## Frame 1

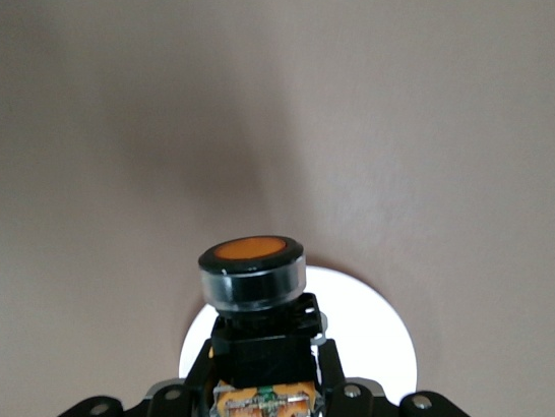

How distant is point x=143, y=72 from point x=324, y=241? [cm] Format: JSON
{"result_cm": 17.9}
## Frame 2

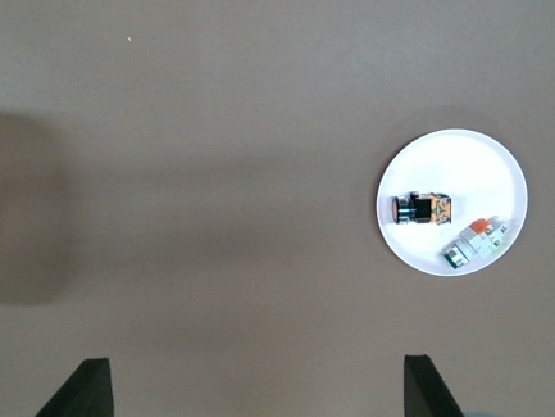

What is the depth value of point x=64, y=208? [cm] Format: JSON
{"result_cm": 65.4}
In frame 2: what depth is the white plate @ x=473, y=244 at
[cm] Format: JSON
{"result_cm": 60.6}
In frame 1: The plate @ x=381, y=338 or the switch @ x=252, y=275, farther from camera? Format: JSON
{"result": "plate"}
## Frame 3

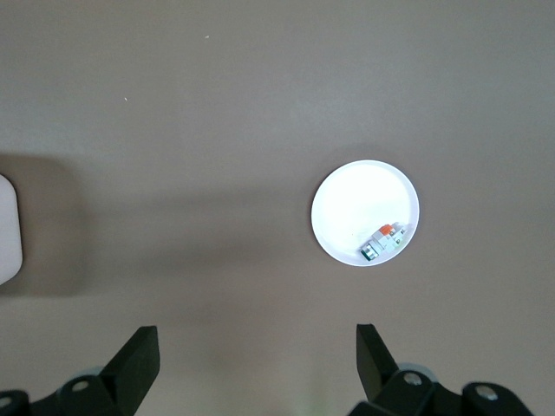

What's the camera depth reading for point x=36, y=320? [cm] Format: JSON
{"result_cm": 62.1}
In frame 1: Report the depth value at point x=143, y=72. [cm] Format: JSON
{"result_cm": 28.5}
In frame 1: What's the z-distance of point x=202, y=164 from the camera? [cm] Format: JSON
{"result_cm": 29.3}
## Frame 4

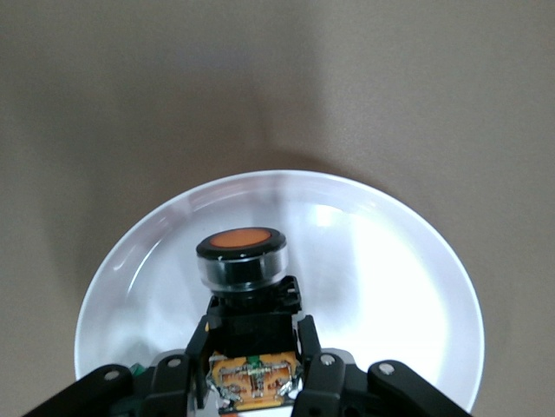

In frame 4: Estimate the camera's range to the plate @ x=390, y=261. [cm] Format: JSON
{"result_cm": 14.6}
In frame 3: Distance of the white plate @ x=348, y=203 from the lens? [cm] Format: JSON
{"result_cm": 57.8}
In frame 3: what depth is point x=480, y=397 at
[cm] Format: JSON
{"result_cm": 9.3}
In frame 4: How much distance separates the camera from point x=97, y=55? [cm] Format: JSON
{"result_cm": 13.1}
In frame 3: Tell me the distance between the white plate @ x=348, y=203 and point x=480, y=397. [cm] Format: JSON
{"result_cm": 49.3}
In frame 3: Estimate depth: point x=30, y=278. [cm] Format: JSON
{"result_cm": 60.6}
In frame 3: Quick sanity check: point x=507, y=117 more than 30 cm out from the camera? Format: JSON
{"result": true}
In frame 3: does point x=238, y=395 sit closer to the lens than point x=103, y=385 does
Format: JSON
{"result": false}
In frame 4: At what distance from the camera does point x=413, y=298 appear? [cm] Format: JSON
{"result_cm": 15.1}
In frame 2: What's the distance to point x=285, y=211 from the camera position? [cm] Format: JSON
{"result_cm": 63.6}
